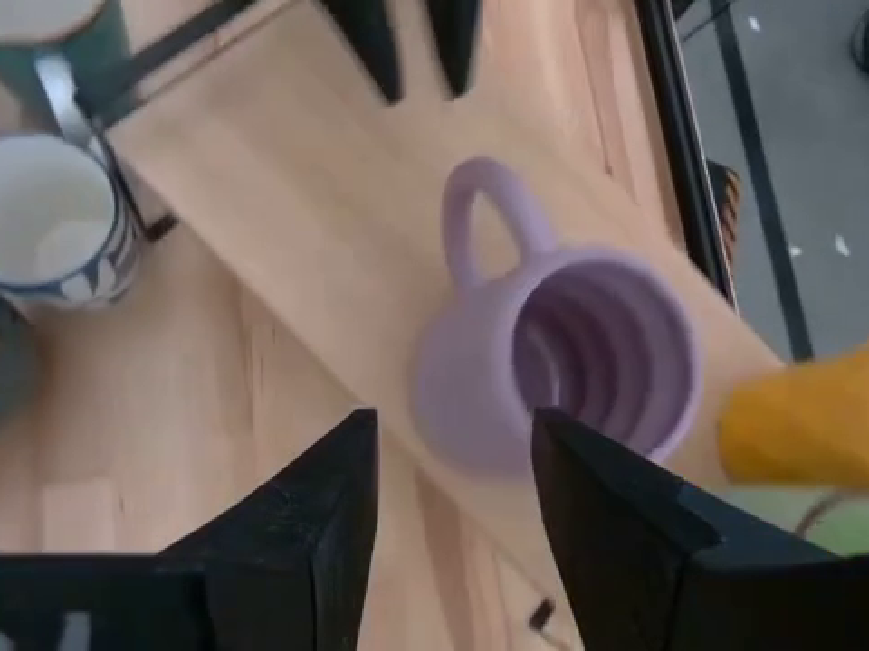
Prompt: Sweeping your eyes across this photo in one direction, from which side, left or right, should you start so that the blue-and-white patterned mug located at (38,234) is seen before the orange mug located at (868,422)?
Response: Left.

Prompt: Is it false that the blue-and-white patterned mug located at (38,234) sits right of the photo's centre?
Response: Yes.

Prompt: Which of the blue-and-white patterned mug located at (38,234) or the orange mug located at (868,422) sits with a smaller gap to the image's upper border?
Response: The blue-and-white patterned mug.

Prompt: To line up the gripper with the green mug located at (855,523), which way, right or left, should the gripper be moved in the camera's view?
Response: Right.

